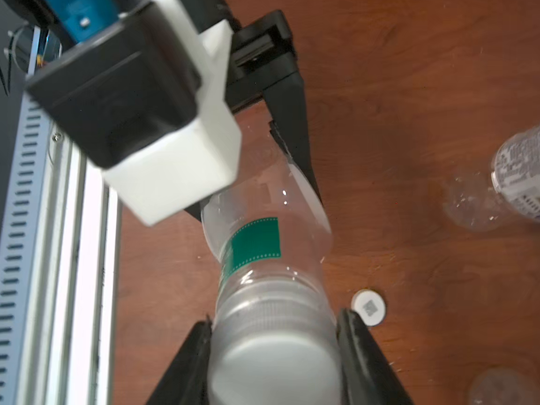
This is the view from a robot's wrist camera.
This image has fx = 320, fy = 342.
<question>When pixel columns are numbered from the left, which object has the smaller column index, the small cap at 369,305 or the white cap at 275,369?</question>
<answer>The white cap</answer>
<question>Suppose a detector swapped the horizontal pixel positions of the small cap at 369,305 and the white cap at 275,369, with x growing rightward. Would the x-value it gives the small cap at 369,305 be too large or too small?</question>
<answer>Too small</answer>
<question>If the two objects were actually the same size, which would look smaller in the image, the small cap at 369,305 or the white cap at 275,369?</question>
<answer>The small cap</answer>
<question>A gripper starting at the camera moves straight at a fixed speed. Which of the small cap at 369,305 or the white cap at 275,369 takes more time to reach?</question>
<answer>The small cap</answer>
